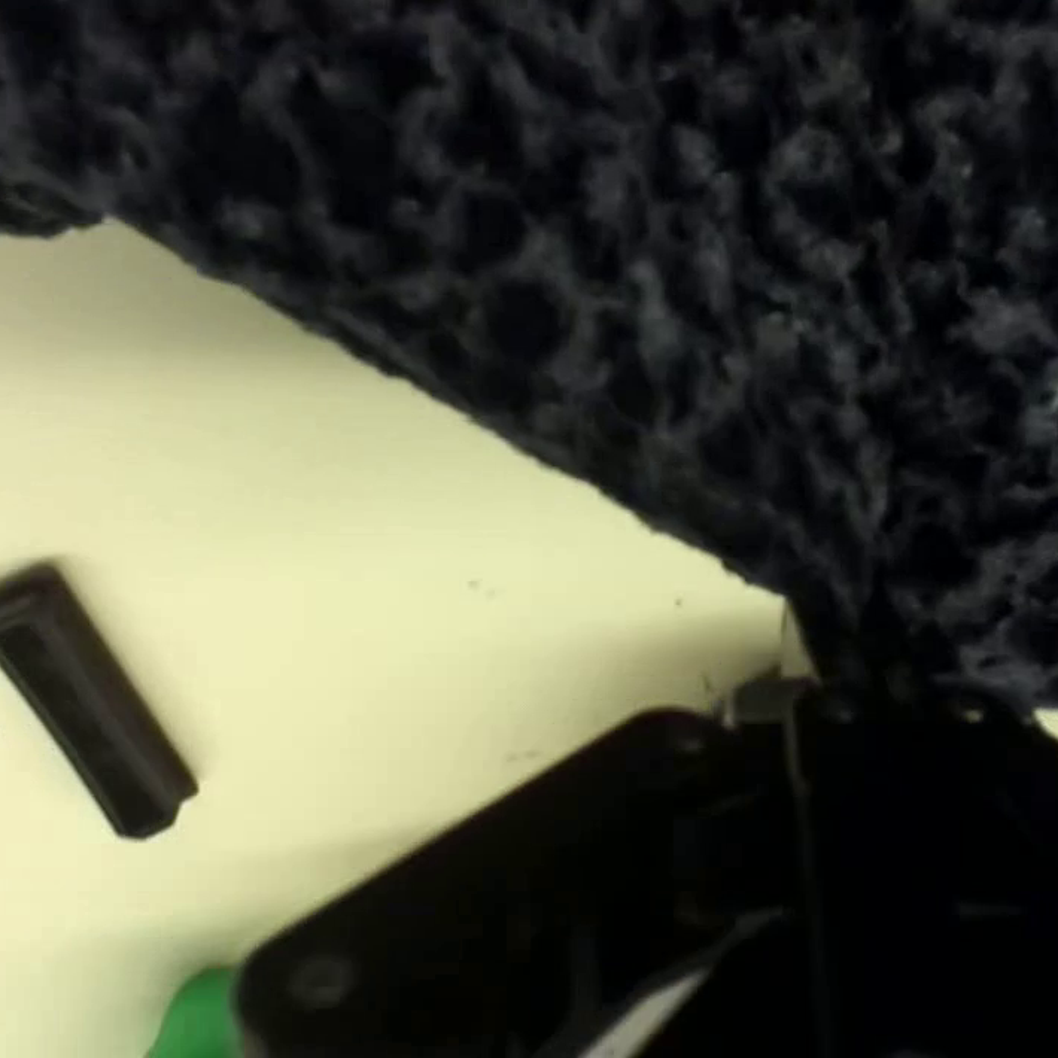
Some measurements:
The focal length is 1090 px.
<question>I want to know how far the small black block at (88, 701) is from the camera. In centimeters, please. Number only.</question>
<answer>25.7</answer>
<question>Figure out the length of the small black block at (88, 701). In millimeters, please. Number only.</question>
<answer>71</answer>
